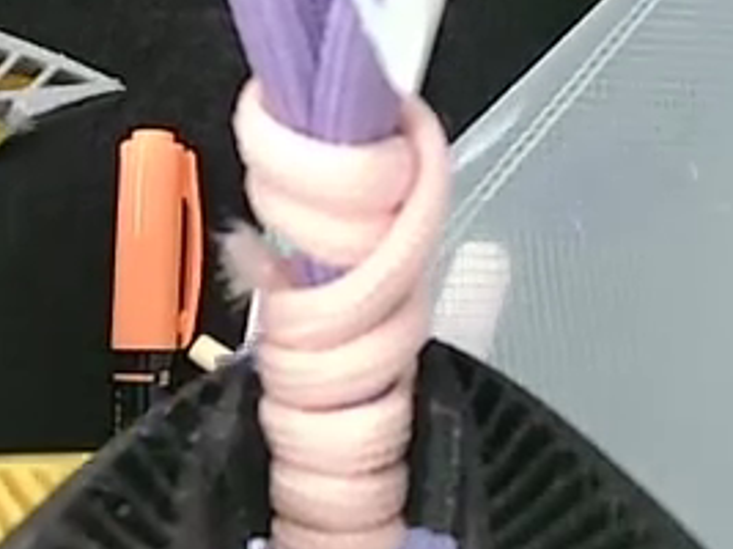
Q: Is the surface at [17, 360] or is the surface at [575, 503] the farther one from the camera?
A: surface at [17, 360]
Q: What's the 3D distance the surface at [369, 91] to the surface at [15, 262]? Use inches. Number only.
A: 6
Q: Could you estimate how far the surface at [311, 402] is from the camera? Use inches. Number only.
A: 4
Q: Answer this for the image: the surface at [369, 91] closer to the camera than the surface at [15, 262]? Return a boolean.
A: true
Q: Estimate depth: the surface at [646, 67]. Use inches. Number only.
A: 10
